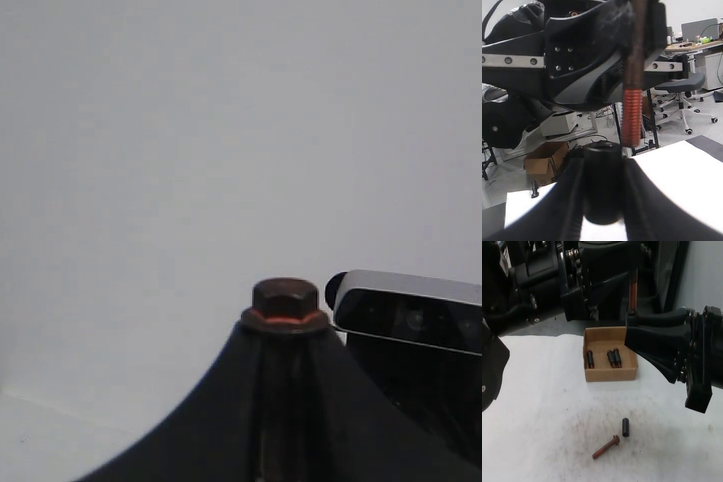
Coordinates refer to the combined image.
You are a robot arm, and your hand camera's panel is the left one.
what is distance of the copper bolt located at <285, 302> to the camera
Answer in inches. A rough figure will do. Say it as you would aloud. Four inches
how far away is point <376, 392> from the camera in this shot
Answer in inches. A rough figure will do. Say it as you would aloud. Three inches
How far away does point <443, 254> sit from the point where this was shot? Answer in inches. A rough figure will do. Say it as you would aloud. Twenty inches
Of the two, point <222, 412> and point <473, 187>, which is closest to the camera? Point <222, 412>
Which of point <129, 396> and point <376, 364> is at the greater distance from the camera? Point <129, 396>
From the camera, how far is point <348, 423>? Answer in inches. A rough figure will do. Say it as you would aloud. Three inches
